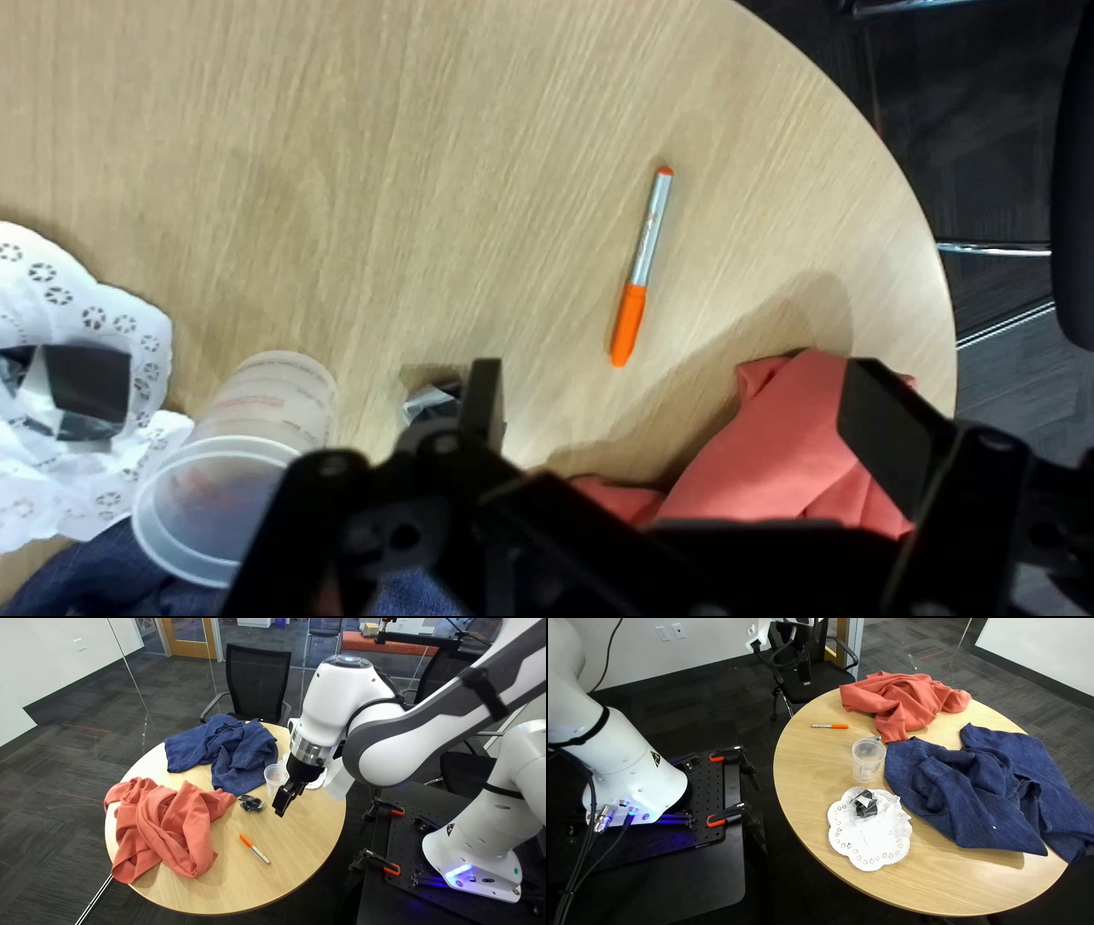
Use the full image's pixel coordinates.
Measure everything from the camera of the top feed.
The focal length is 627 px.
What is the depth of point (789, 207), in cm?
40.3
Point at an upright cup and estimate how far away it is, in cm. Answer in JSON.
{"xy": [257, 415], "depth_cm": 32.9}
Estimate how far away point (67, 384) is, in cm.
34.0
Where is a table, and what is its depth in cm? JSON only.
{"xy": [360, 173], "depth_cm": 34.9}
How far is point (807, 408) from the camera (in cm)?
41.4
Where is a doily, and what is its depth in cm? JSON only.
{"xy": [64, 309], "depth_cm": 35.3}
